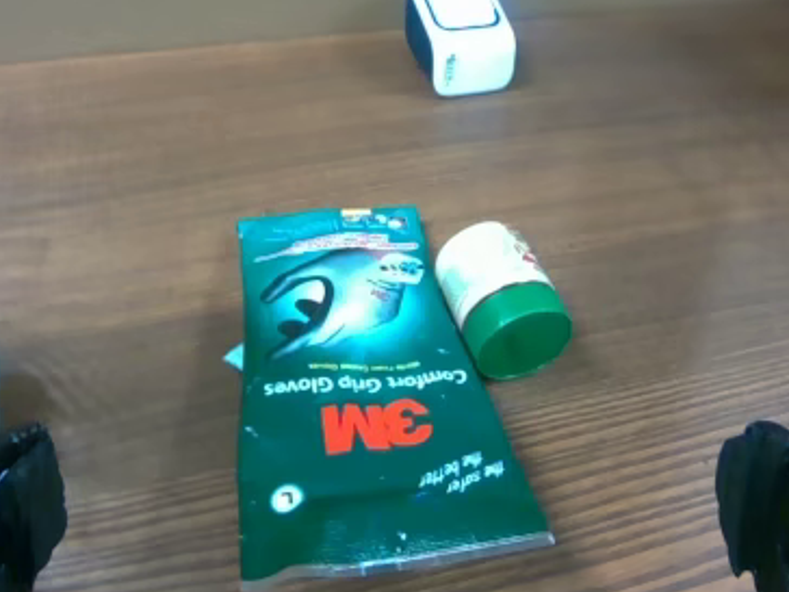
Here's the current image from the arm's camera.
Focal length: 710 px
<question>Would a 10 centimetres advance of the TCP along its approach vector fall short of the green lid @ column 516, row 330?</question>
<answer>yes</answer>
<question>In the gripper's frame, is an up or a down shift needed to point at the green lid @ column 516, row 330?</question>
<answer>down</answer>
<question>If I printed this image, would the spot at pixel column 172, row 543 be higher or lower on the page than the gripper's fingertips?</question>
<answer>lower</answer>
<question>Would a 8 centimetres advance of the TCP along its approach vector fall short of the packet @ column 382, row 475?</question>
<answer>yes</answer>
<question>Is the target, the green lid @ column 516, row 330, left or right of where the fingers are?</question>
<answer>right</answer>
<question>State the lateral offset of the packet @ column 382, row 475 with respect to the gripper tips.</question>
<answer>left by 0.9 centimetres</answer>
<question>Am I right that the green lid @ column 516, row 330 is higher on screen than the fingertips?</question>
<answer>yes</answer>
